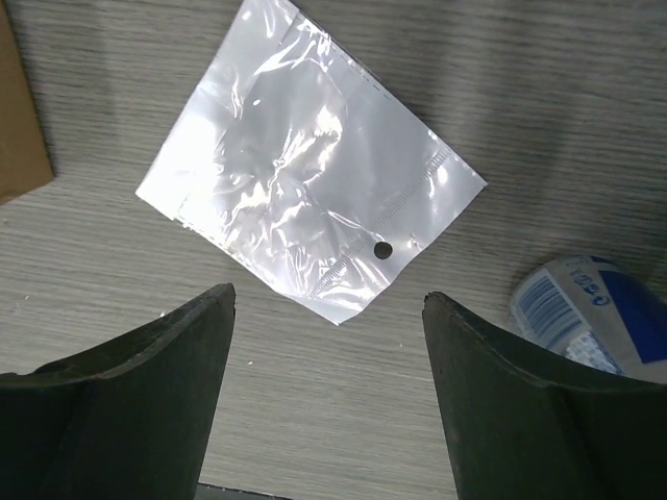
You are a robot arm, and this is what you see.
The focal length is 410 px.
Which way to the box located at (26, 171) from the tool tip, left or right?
left

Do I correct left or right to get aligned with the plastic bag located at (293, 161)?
left

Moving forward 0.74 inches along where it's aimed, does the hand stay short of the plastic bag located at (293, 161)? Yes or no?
yes

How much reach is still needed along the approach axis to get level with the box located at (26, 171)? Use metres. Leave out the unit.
0.044

